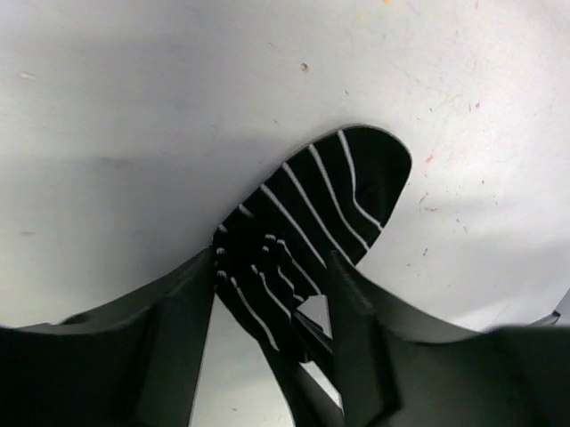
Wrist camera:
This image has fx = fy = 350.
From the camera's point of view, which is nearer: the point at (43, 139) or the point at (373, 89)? point at (43, 139)
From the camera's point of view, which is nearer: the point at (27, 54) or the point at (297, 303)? point at (27, 54)
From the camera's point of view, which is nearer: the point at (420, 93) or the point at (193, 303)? point at (193, 303)
